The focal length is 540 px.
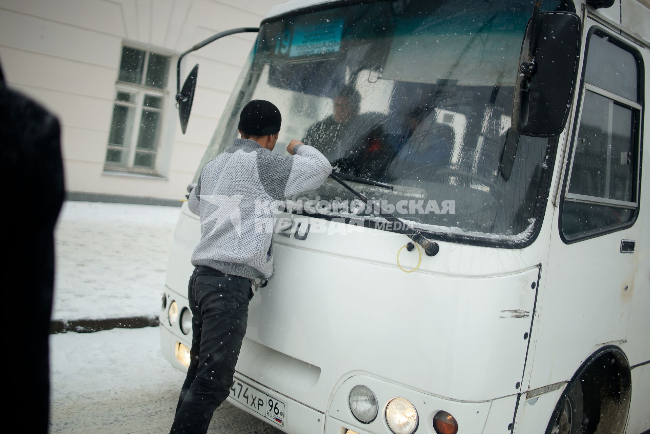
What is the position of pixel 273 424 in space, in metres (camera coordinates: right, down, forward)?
(-0.25, 1.00, 2.62)

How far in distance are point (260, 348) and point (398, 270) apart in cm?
92

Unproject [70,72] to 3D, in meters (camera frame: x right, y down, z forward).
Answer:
(-4.41, -2.50, 9.34)

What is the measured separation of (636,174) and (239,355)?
7.77 feet

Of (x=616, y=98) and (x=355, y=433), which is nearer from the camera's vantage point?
(x=355, y=433)

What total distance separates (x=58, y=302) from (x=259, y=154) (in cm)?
335

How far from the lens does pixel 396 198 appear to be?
96.6 inches

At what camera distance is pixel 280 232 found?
270 centimetres

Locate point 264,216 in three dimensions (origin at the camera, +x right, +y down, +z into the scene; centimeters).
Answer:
(-28, 0, 256)

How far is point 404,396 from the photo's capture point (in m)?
2.19

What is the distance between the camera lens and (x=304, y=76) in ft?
10.3

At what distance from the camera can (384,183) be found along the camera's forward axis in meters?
2.52

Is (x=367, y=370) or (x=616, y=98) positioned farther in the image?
(x=616, y=98)

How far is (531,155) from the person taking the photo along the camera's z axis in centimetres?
235

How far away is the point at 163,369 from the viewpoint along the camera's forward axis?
4.18 metres

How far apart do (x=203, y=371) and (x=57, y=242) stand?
5465 mm

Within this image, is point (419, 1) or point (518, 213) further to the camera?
point (419, 1)

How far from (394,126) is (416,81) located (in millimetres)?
245

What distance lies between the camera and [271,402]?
2.59 metres

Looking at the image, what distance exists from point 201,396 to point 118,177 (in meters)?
8.67

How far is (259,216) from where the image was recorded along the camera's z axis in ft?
8.36
